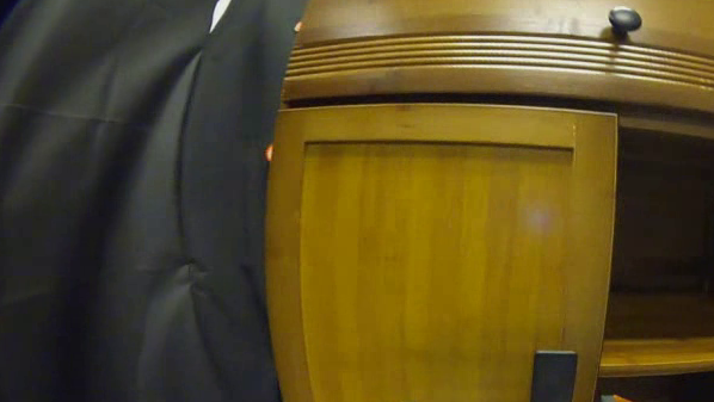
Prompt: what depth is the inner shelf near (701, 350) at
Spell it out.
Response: eight inches

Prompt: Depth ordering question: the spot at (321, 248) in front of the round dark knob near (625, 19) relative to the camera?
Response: no

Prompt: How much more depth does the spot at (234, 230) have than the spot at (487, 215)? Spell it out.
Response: thirty-one inches

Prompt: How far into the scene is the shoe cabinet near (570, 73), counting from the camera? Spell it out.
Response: nine inches

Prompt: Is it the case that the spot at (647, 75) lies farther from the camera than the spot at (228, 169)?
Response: no

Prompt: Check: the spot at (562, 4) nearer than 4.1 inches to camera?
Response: no

